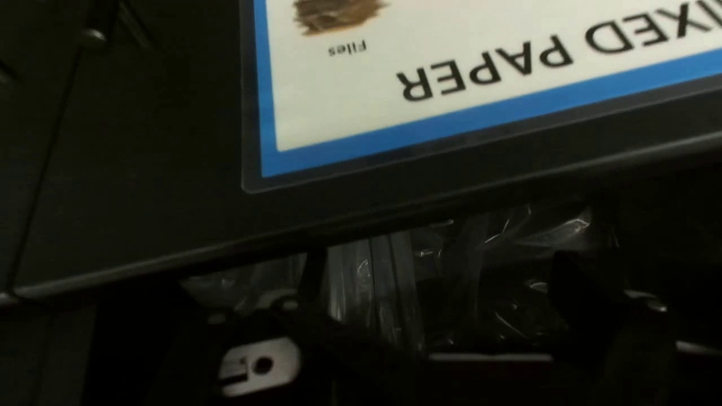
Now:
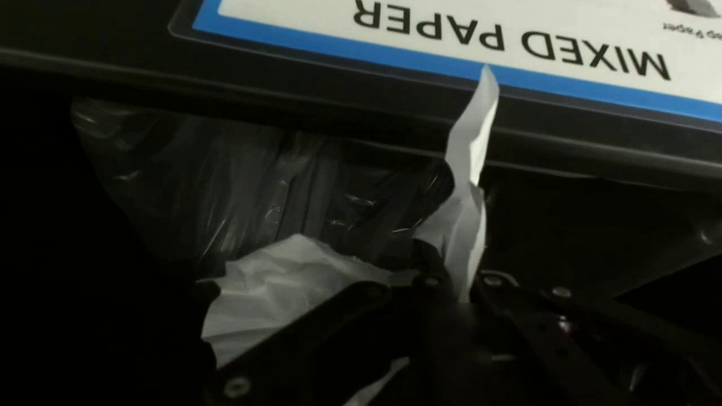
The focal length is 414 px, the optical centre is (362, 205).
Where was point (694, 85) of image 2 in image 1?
out of view
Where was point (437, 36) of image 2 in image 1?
[496, 78]
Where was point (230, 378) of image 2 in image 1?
on the gripper
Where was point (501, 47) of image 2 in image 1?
[568, 60]
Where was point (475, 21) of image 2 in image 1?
[527, 43]
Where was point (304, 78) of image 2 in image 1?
[384, 184]
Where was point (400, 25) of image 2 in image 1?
[453, 82]
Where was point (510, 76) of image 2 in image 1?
[593, 90]
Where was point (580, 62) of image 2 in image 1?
[664, 38]
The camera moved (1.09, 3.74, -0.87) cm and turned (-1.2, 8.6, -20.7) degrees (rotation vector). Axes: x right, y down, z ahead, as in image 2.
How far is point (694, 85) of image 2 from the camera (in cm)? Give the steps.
In image 1: out of view, so can't triangulate
Depth ≈ 19.3 cm
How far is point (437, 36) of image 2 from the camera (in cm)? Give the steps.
In image 1: (496, 78)
Lens distortion: small
Corrected for the turn = (496, 78) rotated by (1.2, -8.6, 20.7) degrees = (468, 117)
Disparity in y = 117 - 36 = 81 px
Pixels from centre = 117 - 205 = -88 px
Depth = (focal length · move down - pixels from centre · move ahead) / disparity = (414 · 3.74 - (-88) · (-0.87)) / 81 = (1548.36 - 76.56) / 81 = 1471.8 / 81 = 18.2 cm
